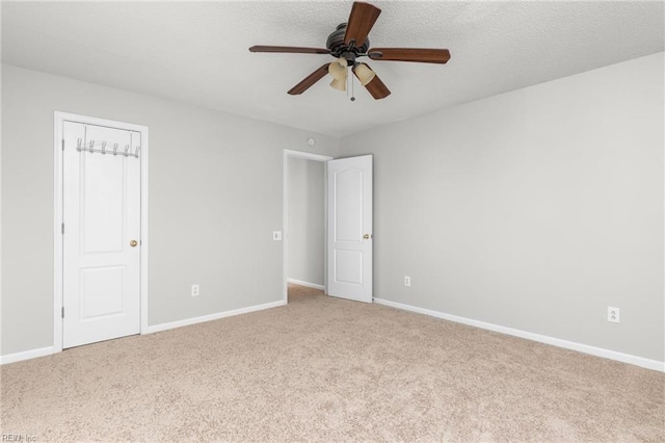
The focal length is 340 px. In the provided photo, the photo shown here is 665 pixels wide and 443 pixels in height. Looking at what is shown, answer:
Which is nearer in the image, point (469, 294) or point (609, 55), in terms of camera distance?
point (609, 55)

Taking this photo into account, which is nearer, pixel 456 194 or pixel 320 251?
pixel 456 194

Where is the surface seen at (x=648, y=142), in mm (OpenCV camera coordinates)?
(2442, -605, 2656)

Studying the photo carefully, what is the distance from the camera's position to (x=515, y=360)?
2787mm

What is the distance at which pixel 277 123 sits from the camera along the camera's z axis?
4.51 m

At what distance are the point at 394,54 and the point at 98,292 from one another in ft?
10.8

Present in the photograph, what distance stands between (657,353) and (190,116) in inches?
185

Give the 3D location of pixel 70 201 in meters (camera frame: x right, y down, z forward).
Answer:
(-2.35, -0.18, 3.08)

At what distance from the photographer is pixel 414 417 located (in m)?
2.00

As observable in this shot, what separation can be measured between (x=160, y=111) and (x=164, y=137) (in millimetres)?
267

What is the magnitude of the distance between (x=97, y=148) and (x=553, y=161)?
166 inches

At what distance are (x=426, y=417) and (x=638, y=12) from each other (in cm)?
275

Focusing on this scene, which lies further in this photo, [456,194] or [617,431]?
[456,194]

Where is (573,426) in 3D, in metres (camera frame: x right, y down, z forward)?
(1.33, 1.14, 1.90)

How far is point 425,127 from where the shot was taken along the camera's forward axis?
4152 mm

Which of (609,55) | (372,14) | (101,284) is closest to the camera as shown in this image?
(372,14)

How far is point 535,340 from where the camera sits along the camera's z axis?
322cm

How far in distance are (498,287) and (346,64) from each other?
266 centimetres

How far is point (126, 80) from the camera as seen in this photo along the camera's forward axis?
3117 millimetres

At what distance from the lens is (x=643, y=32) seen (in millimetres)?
2320

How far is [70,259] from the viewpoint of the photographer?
10.1 ft

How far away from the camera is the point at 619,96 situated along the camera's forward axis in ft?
9.11

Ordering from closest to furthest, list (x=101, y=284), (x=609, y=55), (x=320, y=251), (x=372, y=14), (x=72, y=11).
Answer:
(x=372, y=14) → (x=72, y=11) → (x=609, y=55) → (x=101, y=284) → (x=320, y=251)
